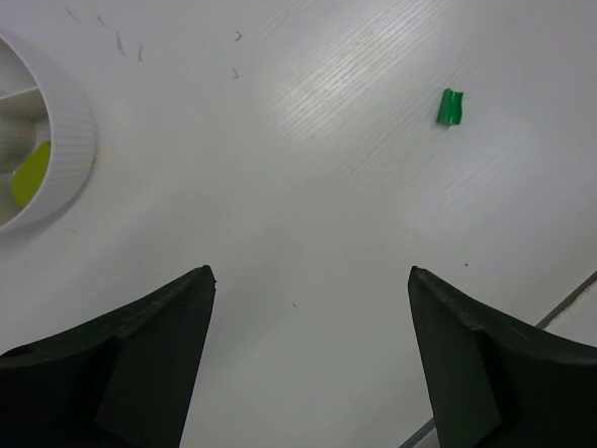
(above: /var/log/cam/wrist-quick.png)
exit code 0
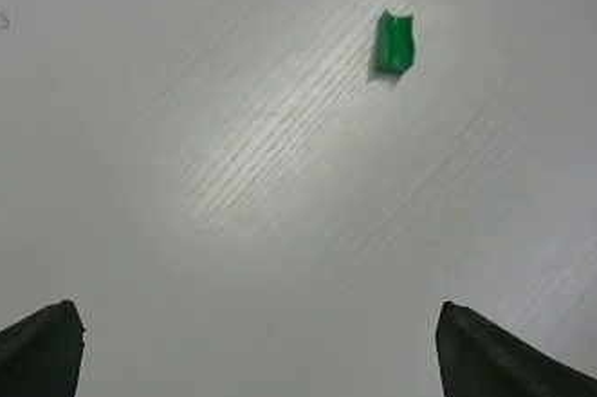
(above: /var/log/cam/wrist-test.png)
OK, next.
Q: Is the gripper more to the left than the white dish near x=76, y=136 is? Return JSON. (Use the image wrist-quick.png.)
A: {"estimate": false}
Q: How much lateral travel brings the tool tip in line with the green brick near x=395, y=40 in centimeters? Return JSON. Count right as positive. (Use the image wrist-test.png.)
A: {"right_cm": 6.6}
